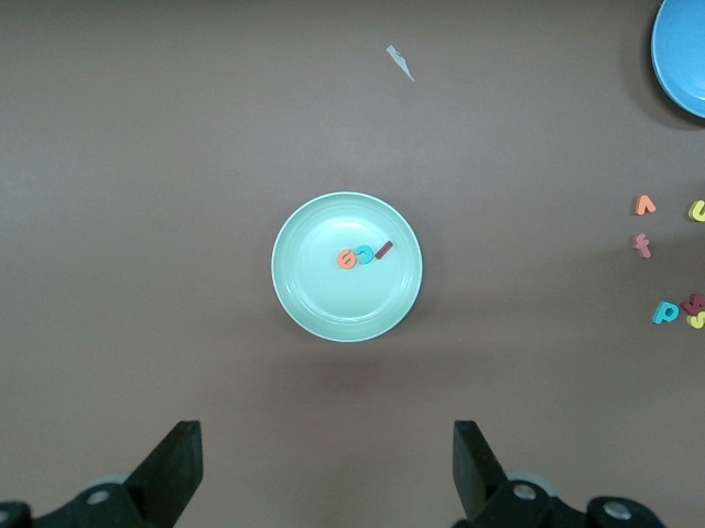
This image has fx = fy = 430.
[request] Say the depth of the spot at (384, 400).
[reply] 60 centimetres
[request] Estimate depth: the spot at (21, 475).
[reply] 64 centimetres
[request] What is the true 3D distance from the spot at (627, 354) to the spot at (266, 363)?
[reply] 50 centimetres
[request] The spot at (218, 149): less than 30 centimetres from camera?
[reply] Nope
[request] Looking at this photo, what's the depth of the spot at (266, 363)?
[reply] 60 centimetres
